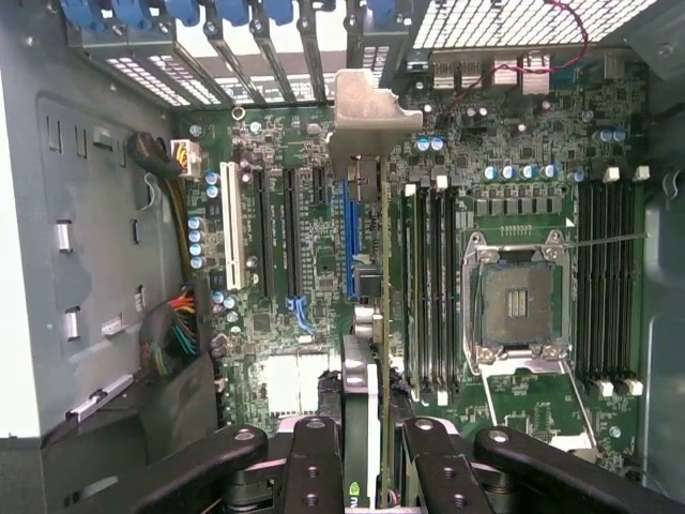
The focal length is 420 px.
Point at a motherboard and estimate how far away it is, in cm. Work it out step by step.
Location: (517, 211)
Opposite edges: (197, 276), (641, 266)
Size in the image = √((641 − 197)² + (276 − 266)²) = 444 px
Physical size ≈ 31.5 cm
Depth = focal length × physical size ÷ size in the image = 420 × 31.5 ÷ 444 = 29.8 cm
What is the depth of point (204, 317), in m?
0.286
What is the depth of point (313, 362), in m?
0.303
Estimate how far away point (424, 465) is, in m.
0.086
